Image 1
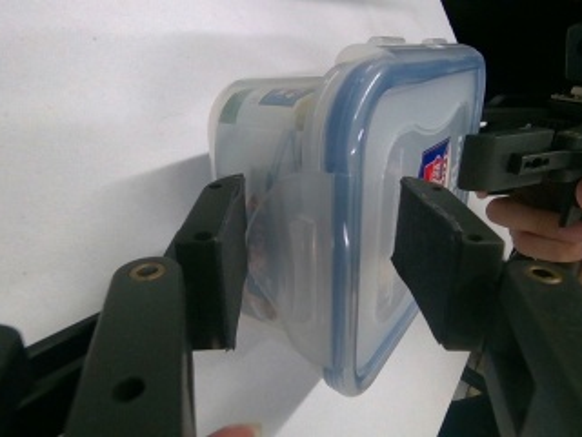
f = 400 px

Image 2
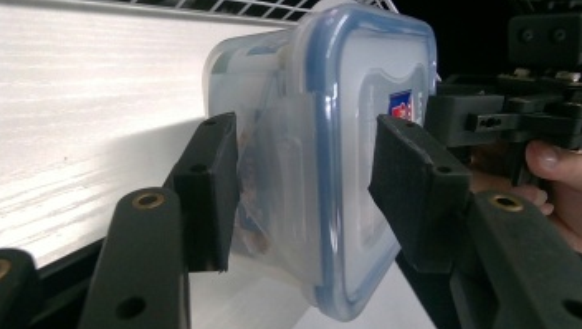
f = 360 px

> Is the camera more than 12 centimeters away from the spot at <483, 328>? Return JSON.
{"estimate": false}
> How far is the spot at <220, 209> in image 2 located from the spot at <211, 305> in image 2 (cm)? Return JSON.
{"estimate_cm": 29.4}
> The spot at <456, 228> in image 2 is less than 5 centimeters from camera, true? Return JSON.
{"estimate": false}
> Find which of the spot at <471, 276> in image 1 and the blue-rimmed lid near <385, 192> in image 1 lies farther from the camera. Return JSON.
{"estimate": "blue-rimmed lid near <385, 192> in image 1"}
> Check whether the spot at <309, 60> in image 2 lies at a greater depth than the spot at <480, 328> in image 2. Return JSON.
{"estimate": true}
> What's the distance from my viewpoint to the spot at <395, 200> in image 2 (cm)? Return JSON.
{"estimate_cm": 9.4}
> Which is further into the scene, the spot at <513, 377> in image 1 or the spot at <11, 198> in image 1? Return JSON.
{"estimate": "spot at <11, 198> in image 1"}
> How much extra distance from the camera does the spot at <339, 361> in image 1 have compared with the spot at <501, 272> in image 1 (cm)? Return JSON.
{"estimate_cm": 3.0}
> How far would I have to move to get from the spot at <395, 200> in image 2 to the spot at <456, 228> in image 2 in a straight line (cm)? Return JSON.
{"estimate_cm": 1.8}
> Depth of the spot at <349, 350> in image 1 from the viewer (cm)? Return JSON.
{"estimate_cm": 10.5}
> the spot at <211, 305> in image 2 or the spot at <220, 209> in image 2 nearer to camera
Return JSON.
{"estimate": "spot at <220, 209> in image 2"}
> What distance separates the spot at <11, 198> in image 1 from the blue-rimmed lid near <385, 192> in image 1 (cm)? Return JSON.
{"estimate_cm": 9.8}
